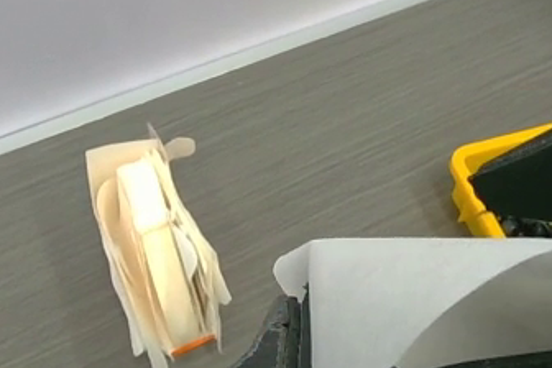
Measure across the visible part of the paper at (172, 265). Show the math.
Real size: about 7.3 cm
Opposite edges: (113, 279), (215, 256)
Size in the image = sqrt((215 - 113)^2 + (279 - 256)^2) = 105 px
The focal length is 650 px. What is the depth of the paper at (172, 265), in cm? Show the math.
Distance = focal length * real size / size in the image = 650 * 7.3 / 105 = 45.2 cm
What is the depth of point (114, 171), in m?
0.49
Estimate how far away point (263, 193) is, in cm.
62.7
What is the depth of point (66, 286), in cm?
56.3
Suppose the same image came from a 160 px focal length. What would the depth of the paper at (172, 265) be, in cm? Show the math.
Distance = focal length * real size / size in the image = 160 * 7.3 / 105 = 11.1 cm
